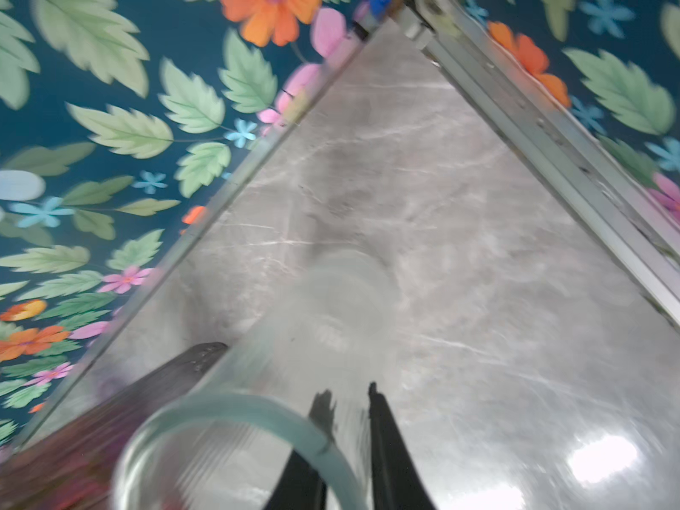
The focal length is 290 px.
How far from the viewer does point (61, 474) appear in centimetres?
19.0

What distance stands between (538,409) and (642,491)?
0.08 meters

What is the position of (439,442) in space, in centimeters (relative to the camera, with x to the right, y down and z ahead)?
(8.7, 15.2, 25.0)

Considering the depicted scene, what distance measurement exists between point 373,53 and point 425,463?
1.148 feet

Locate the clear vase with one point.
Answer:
(230,400)

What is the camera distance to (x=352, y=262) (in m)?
0.28

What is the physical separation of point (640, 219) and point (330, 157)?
0.25 m

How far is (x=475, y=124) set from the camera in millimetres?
228

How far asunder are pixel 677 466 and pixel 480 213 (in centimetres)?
20.4

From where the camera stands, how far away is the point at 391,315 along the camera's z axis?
0.26 meters

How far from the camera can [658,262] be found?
19.7cm

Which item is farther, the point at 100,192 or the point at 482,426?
the point at 100,192

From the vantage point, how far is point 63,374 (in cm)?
49.3

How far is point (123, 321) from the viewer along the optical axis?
42.5 centimetres

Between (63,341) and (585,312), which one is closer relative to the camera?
(585,312)

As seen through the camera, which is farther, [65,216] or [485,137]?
[65,216]

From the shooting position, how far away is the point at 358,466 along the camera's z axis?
3.19 inches

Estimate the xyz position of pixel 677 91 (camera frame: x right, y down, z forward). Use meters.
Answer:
(0.186, -0.085, 0.149)
